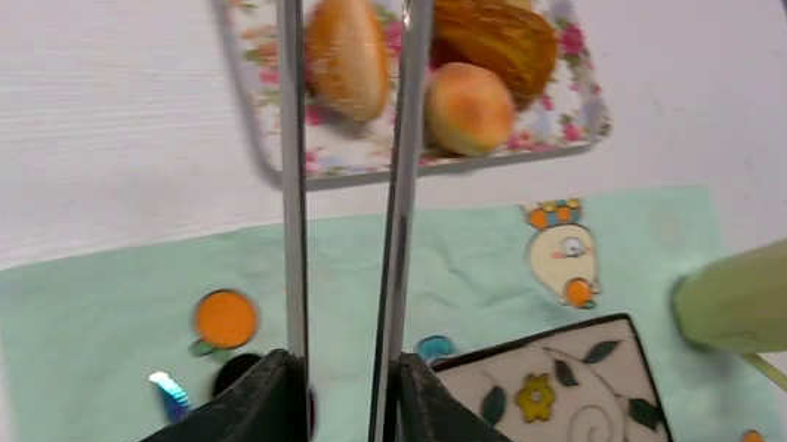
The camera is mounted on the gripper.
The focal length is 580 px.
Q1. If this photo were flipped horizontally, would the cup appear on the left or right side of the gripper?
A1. Left.

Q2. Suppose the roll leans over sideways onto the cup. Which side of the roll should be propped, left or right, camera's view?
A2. Right.

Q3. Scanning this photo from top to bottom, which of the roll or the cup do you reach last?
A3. The cup.

